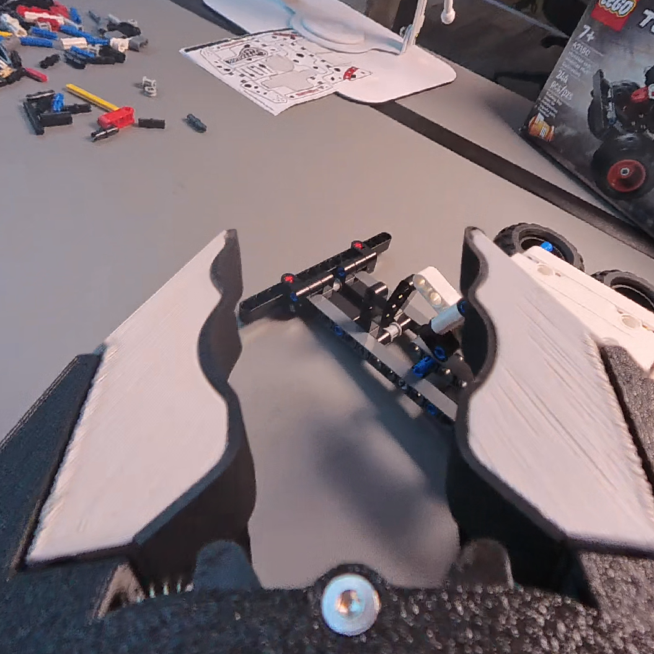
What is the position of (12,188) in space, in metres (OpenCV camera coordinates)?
(-0.160, -0.072, 0.260)

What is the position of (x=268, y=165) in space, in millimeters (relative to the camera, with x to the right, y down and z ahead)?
(-36, -106, 319)

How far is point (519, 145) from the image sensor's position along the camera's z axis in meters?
0.414

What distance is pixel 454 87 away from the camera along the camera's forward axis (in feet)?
1.524

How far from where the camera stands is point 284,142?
33.9 cm

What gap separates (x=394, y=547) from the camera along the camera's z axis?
0.615ft

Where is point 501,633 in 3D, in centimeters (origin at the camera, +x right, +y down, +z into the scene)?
(1.8, 3.0, 5.1)

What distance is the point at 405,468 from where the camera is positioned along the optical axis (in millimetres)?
207

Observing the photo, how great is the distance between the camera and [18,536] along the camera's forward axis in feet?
0.219

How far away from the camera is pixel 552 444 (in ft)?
0.241

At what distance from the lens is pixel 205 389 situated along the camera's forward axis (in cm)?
8.5

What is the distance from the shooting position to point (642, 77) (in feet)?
1.077
